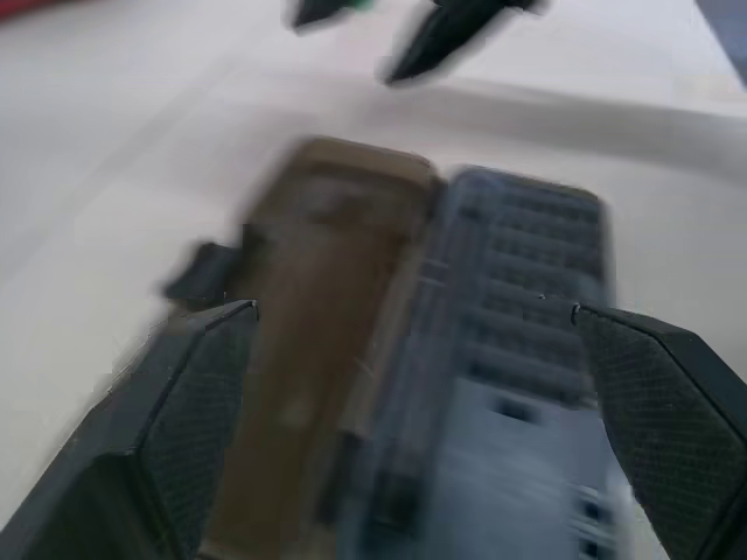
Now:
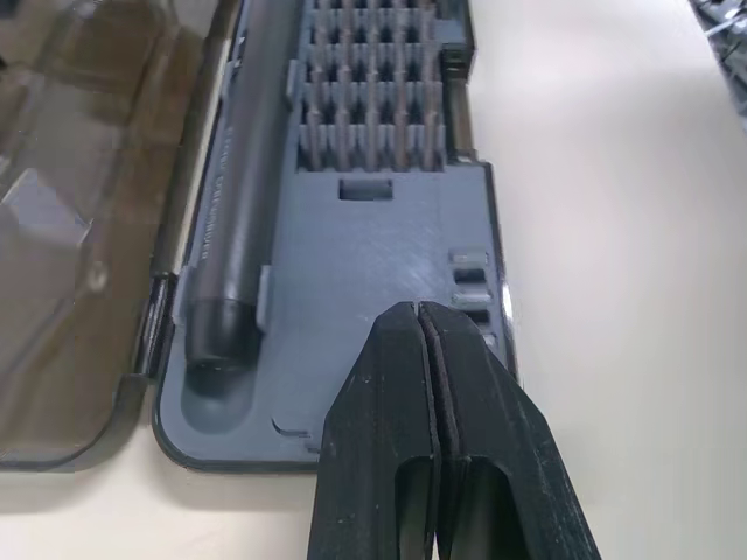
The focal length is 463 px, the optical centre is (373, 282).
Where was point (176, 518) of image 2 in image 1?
out of view
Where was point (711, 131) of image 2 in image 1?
out of view
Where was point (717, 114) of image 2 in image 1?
out of view
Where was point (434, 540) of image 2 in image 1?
out of view
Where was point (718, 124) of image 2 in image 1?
out of view
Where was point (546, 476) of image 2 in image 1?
on the gripper
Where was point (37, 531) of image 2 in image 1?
out of view
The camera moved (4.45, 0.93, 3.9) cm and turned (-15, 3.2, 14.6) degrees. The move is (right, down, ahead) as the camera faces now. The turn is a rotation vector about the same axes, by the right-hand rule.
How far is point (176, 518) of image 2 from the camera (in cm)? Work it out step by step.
Match in image 1: out of view, so can't triangulate
Depth: about 11.0 cm
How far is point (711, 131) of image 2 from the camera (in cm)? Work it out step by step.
Match in image 1: out of view, so can't triangulate
Depth: about 15.3 cm
